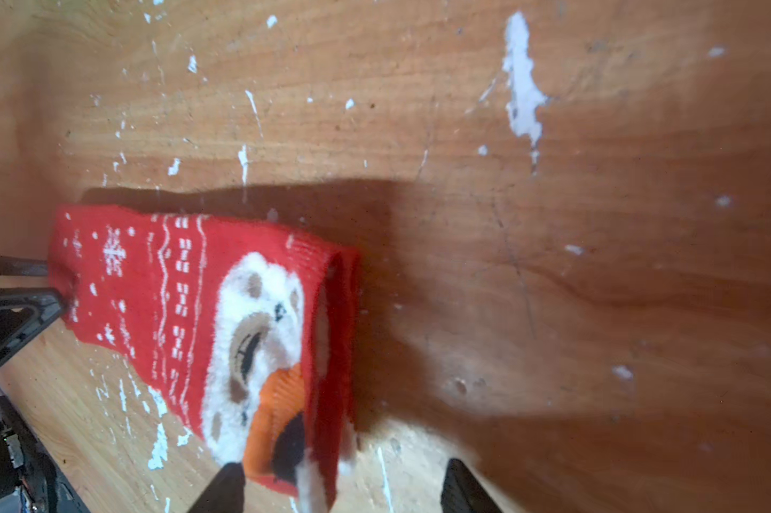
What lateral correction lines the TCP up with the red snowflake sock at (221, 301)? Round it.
Maybe 2 in to the left.

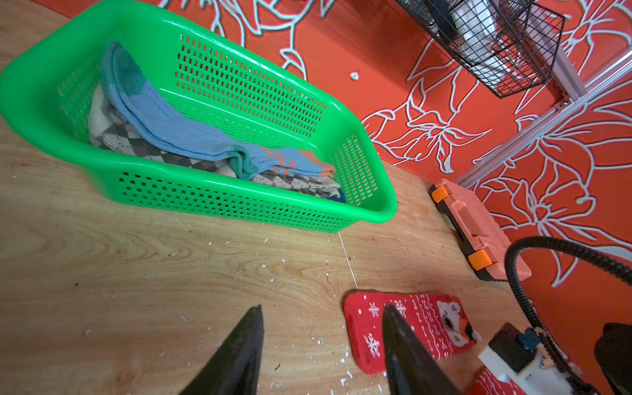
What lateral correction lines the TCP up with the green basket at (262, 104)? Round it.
Maybe 4 in to the left.

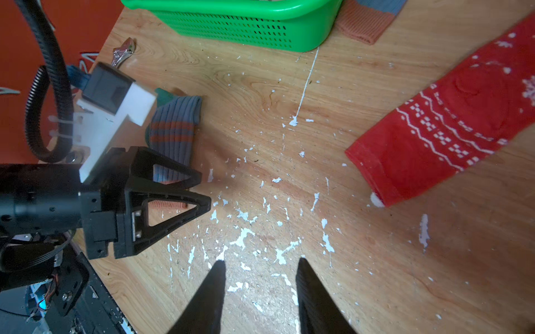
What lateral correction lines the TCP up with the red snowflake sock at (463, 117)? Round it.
Maybe 8 in to the right.

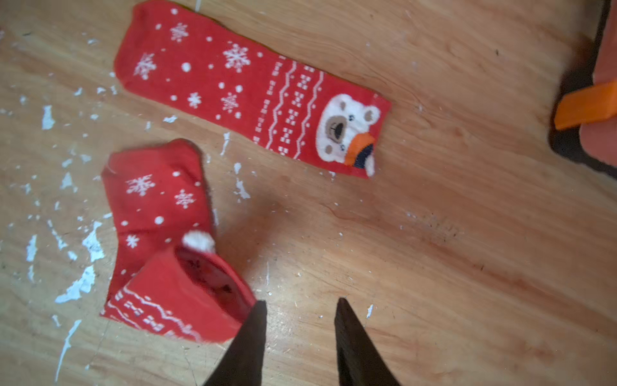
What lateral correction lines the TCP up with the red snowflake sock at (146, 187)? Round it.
Maybe 5 in to the left.

